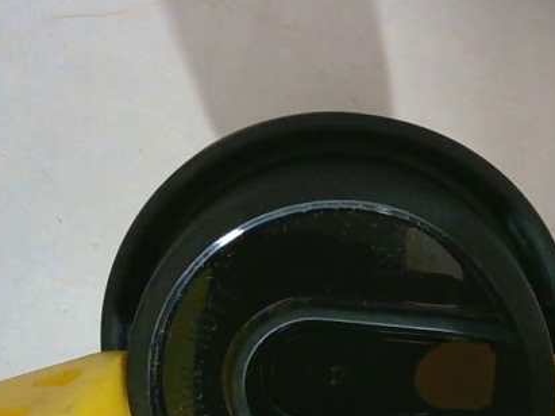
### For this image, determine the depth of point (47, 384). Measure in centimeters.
8.3

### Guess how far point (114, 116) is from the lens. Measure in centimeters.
20.9

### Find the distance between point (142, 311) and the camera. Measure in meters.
0.089

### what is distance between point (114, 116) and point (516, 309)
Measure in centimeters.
17.1

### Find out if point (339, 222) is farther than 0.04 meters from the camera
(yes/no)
yes

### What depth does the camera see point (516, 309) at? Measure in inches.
3.1

